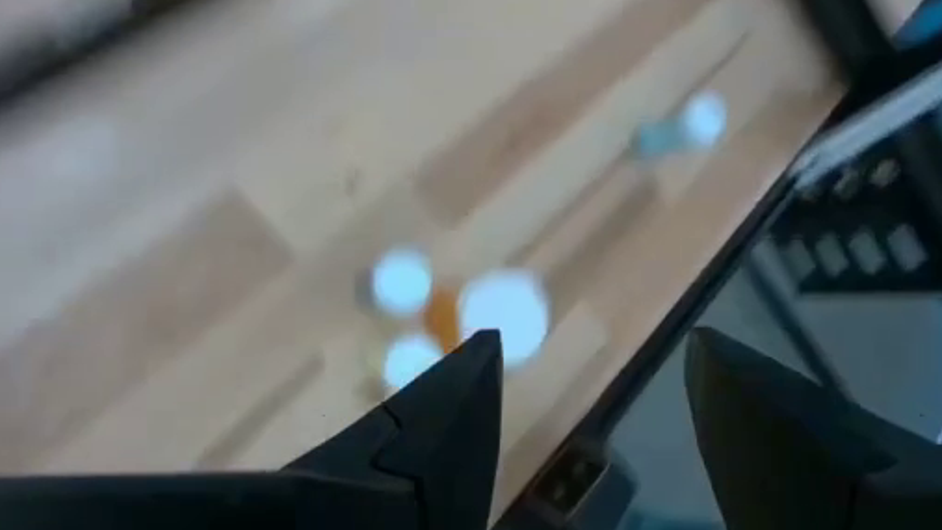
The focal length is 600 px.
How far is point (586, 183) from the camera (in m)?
0.395
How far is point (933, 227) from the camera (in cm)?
56.0
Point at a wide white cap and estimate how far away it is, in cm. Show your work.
Pixel: (502, 298)
Edges: (503, 270), (503, 363)
Size in the image = 363 - 270 = 93 px
Actual size ≈ 4.4 cm
Distance from the camera = focal length * actual size / size in the image = 600 * 4.4 / 93 = 28.4 cm
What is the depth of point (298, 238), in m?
0.310
